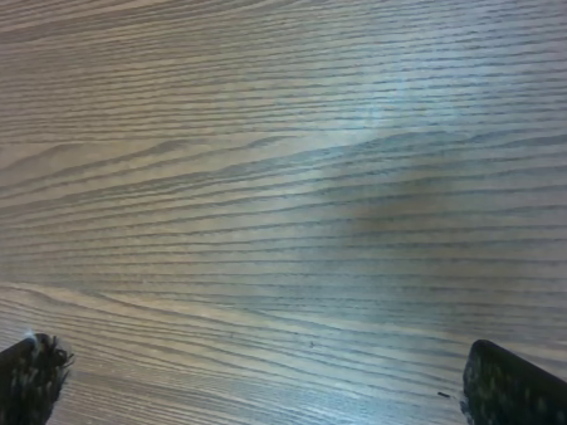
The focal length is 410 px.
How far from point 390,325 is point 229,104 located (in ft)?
0.58

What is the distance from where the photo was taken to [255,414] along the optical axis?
300mm

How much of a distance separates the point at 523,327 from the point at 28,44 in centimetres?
40.0

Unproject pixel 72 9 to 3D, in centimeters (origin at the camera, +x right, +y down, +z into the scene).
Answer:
(-15.7, -15.1, 29.4)

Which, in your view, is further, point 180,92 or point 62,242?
point 62,242

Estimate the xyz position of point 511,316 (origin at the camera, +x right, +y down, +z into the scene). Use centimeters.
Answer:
(13.2, 6.0, 24.1)

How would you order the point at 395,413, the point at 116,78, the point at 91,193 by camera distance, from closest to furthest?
the point at 395,413 → the point at 116,78 → the point at 91,193

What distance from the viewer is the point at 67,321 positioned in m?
0.34

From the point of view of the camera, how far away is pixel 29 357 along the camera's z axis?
0.08 metres

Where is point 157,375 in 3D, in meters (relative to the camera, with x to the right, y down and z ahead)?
(-0.100, 0.129, 0.320)

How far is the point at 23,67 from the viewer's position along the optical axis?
31.4 centimetres

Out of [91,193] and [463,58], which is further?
[91,193]

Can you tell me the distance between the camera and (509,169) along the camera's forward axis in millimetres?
230

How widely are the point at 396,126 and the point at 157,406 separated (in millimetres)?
279

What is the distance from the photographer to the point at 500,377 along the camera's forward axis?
83 millimetres

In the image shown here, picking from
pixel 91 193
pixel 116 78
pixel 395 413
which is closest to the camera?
pixel 395 413

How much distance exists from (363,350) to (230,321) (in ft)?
0.31

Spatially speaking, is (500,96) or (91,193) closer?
(500,96)

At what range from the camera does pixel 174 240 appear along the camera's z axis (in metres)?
0.30

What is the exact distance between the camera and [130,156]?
298 mm

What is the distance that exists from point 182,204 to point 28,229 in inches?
6.04

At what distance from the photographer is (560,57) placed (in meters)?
0.21

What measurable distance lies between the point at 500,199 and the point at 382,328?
105 millimetres
